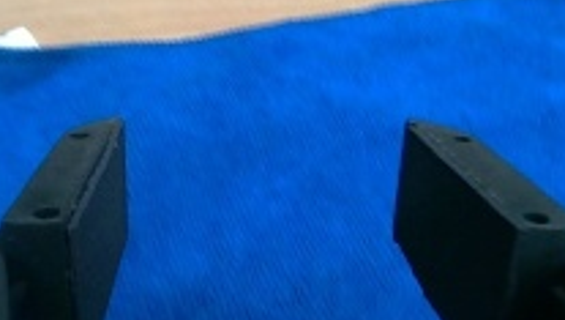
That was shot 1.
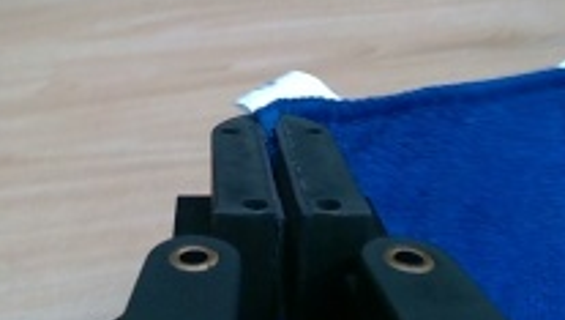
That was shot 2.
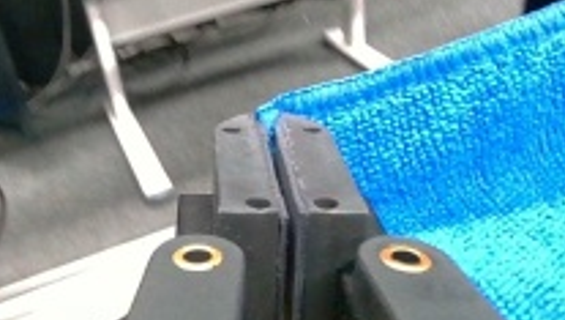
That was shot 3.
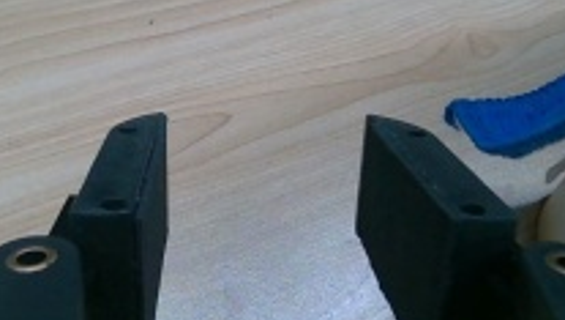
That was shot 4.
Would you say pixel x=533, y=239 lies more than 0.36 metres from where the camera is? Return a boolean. False
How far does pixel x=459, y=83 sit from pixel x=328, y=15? Roughly 0.058 metres.
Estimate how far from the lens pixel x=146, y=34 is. I'd estimate 0.226 metres.
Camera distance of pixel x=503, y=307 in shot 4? Approximately 0.077 metres.
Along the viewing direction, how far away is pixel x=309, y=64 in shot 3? About 1.809 metres.
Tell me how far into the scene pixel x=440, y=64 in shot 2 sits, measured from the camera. Around 0.384 metres.
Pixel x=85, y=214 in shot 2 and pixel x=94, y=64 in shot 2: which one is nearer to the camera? That would be pixel x=85, y=214 in shot 2.
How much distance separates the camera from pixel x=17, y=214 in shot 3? Looks like 1.362 metres.
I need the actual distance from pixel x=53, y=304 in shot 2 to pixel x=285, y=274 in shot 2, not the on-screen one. Best guess: 0.167 metres.
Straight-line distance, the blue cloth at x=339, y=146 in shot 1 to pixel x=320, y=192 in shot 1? It comes to 0.022 metres.
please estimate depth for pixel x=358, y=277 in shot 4 0.169 metres from the camera.
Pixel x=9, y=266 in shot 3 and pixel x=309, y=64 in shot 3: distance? Approximately 1.026 metres.
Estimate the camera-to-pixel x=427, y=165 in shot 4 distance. 0.089 metres from the camera.
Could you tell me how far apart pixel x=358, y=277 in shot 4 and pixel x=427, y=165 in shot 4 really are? That's roughly 0.086 metres.
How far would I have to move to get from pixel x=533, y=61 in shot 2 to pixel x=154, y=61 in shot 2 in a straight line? About 0.242 metres.
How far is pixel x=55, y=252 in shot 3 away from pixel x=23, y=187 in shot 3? Somewhere around 0.282 metres.
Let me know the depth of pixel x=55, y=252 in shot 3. The camera is 1.254 metres from pixel x=55, y=252 in shot 3.
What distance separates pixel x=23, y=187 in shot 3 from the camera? It's 1.441 metres away.
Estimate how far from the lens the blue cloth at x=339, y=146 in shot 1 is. I'd say 0.207 metres.
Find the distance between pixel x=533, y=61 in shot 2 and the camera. About 0.399 metres.
